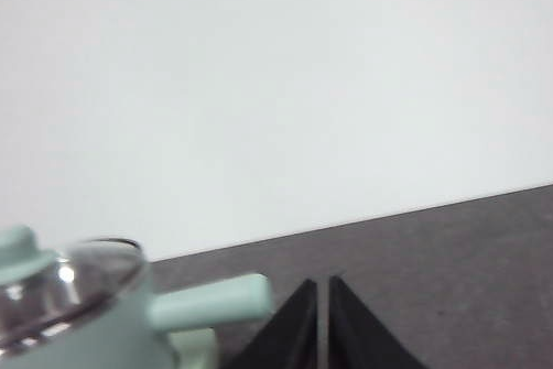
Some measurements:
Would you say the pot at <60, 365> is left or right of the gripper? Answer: left
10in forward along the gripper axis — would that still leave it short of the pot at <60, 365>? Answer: no
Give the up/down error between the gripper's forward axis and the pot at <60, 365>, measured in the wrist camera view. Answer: 5.3in down
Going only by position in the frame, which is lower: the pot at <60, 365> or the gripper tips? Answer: the pot at <60, 365>
